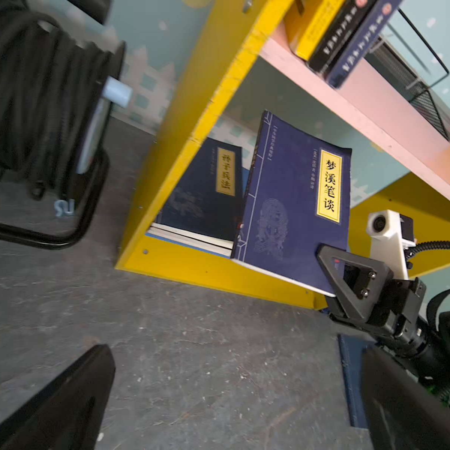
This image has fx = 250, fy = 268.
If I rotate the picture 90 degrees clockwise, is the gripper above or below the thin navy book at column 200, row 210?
below
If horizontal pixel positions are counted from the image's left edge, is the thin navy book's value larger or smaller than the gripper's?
smaller
